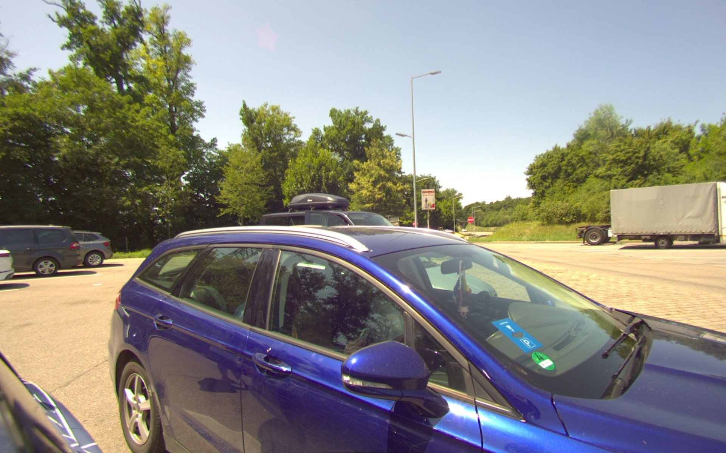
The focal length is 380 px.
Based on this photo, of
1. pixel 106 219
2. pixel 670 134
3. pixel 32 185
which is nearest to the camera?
pixel 32 185

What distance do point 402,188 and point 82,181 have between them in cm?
2246

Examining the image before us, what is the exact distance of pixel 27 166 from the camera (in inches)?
997

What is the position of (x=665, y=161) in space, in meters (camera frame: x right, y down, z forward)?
(27.77, -5.65, 34.02)

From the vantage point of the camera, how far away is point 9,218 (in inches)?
812

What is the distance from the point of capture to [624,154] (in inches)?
1426

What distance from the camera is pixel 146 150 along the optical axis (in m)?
27.7

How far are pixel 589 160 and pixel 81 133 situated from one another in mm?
51779

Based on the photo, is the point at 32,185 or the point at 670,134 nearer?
the point at 32,185

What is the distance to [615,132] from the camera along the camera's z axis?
41.9 meters

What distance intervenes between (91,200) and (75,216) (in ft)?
6.96

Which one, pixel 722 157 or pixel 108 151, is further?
pixel 722 157

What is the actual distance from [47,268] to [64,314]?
7629mm

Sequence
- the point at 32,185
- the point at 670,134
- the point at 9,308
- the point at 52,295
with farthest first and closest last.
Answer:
the point at 670,134 → the point at 32,185 → the point at 52,295 → the point at 9,308

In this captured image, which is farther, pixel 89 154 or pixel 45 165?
pixel 89 154

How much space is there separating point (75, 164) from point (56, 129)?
295 cm

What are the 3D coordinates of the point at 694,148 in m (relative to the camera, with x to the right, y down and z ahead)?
(32.77, -7.22, 36.72)

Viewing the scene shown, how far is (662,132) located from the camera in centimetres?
4052

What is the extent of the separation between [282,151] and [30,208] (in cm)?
3179

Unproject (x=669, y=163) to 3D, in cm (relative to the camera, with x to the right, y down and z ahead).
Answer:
(2983, -574, 3608)

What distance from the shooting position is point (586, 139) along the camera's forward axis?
4890 centimetres

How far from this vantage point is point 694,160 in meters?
38.7

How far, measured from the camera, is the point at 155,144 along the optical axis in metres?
29.8
